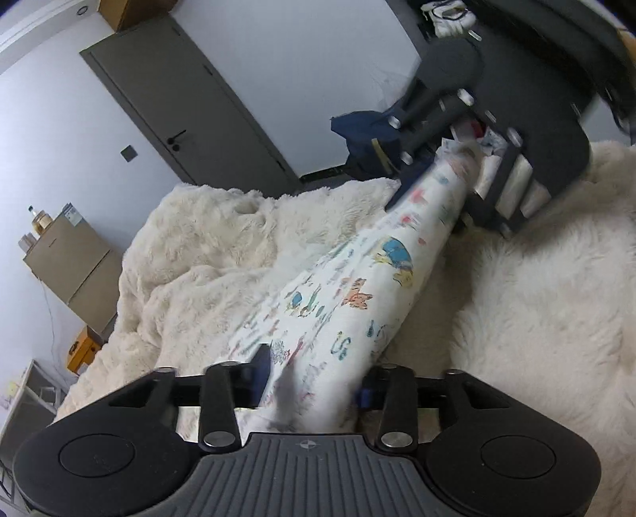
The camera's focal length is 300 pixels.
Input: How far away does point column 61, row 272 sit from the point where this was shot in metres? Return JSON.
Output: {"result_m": 1.095}
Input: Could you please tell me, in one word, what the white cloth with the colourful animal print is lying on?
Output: Blanket
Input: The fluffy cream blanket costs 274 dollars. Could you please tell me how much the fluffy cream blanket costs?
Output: The fluffy cream blanket costs 274 dollars.
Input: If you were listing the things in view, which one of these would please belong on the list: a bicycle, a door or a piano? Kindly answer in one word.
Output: Door
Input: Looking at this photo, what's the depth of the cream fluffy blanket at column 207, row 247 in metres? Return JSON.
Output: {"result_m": 0.625}
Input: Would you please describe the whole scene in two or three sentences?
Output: A black robotic gripper is at the bottom of a tilted view of a room, and another black gripper at the upper right is holding up one end of a white cloth with a colourful animal print. The cloth stretches over a fluffy cream blanket. Behind it are white walls, a closed grey door and some cardboard boxes.
